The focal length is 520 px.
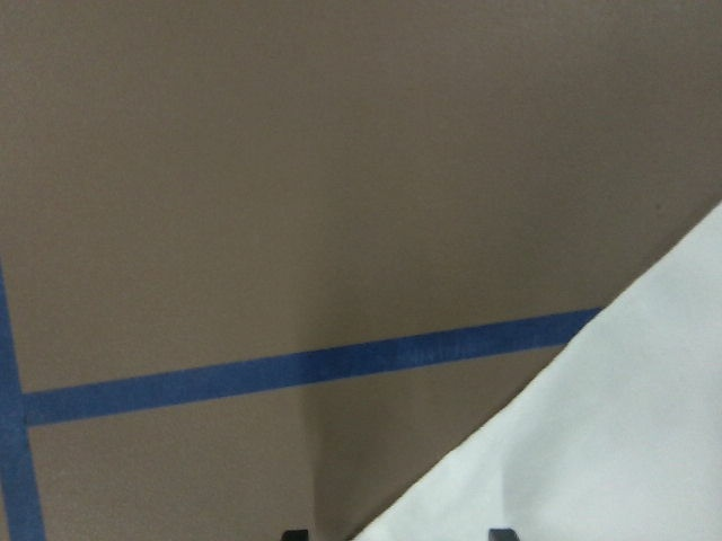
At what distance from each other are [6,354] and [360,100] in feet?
0.415

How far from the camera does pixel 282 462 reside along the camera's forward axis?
0.158 m

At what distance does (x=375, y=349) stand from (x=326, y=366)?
0.61 inches

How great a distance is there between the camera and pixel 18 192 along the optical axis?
0.149 m

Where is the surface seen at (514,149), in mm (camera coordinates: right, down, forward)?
(47, -38, 162)

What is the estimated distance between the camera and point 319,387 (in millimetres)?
158

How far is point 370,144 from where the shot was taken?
158 millimetres

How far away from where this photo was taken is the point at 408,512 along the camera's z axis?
0.528 ft

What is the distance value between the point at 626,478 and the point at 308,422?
0.103 meters

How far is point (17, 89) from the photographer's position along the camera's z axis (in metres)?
0.148

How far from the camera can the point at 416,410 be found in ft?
0.529

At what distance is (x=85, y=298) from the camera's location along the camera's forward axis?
15.2 centimetres

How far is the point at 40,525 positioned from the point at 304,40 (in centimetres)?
16.2

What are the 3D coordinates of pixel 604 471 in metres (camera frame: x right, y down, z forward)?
(0.077, 0.063, 0.167)

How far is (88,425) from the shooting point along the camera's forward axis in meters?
0.153

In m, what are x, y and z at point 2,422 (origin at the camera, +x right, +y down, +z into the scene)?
(-0.104, 0.043, 0.151)

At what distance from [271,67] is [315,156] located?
0.029 m

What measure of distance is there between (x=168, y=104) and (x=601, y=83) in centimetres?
13.2
